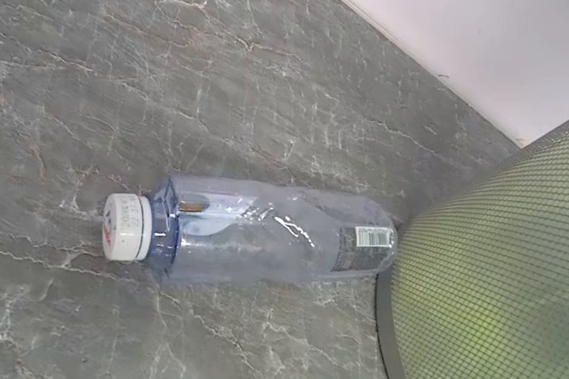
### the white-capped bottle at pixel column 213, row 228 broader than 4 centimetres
Yep

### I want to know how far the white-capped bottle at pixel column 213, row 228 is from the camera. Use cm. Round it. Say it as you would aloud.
Twenty-five centimetres

